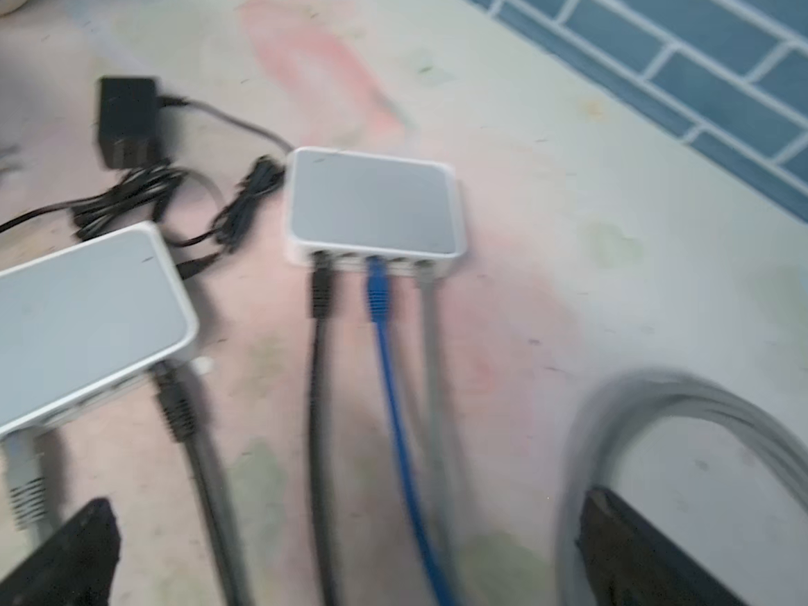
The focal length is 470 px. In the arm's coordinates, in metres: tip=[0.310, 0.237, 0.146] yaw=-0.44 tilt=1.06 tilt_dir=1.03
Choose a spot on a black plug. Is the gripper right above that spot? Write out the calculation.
Black plug: pixel (175, 400)
Where the gripper would land: (284, 553)
Gap right in the image: about -0.055 m
Gap up in the image: about 0.056 m
Image right, in the arm's axes = (cos(yaw), sin(yaw)) = (cos(-0.44), sin(-0.44)) = (0.905, -0.426)
Image up, in the arm's axes = (-sin(yaw), cos(yaw)) = (0.426, 0.905)
Move = gap right * image right + gap up * image up = -0.055 * (0.905, -0.426) + 0.056 * (0.426, 0.905) = (-0.026, 0.074) m
Target = tip + move = (0.310, 0.237) + (-0.026, 0.074) = (0.284, 0.311) m
Length of the move = sqrt((-0.026)^2 + 0.074^2) = 0.078 m
Lined up (within 0.02 m)? 0.078 >= 0.02, so no
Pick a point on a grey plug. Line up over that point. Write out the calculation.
Grey plug: pixel (24, 473)
Where the gripper would land: (284, 553)
Gap right in the image: about -0.105 m
Gap up in the image: about 0.024 m
Image right, in the arm's axes = (cos(yaw), sin(yaw)) = (cos(-0.44), sin(-0.44)) = (0.905, -0.426)
Image up, in the arm's axes = (-sin(yaw), cos(yaw)) = (0.426, 0.905)
Move = gap right * image right + gap up * image up = -0.105 * (0.905, -0.426) + 0.024 * (0.426, 0.905) = (-0.085, 0.066) m
Target = tip + move = (0.310, 0.237) + (-0.085, 0.066) = (0.225, 0.303) m
Length of the move = sqrt((-0.085)^2 + 0.066^2) = 0.108 m
Already lined up (within 0.02 m)? 0.108 >= 0.02, so no
